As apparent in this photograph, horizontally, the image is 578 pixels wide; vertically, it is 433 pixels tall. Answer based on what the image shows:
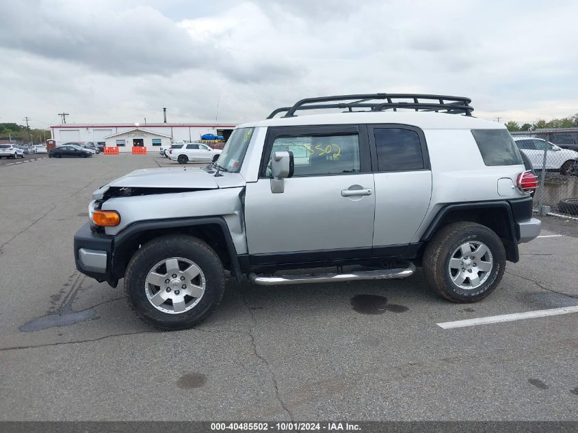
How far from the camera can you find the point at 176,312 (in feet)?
13.0

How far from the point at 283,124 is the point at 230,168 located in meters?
0.71

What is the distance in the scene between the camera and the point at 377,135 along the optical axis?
4387 mm

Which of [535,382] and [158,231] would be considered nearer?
[535,382]

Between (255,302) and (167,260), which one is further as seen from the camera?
(255,302)

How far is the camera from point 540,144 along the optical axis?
51.1 feet

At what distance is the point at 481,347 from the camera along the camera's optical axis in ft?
12.1

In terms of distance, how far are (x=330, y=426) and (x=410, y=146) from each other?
2.83 metres

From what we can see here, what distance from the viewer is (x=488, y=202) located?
4.50m

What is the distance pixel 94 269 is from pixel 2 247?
4.36m

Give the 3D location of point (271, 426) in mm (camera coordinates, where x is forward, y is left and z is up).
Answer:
(2682, 105, -1288)

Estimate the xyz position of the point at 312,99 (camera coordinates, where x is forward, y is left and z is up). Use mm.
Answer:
(4652, -247, 1244)

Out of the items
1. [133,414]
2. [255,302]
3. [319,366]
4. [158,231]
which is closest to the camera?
[133,414]

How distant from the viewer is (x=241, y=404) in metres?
2.91

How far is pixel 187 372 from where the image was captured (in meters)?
3.32

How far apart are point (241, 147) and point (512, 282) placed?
3670 mm

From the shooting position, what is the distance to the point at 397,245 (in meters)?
4.47

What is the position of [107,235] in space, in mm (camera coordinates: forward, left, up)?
(3996, 1656, -175)

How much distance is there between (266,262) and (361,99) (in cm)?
211

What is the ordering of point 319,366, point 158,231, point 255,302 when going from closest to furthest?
1. point 319,366
2. point 158,231
3. point 255,302

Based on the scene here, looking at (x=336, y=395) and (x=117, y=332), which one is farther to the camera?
(x=117, y=332)

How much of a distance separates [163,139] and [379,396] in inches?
3053

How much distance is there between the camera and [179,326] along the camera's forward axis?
13.1 feet
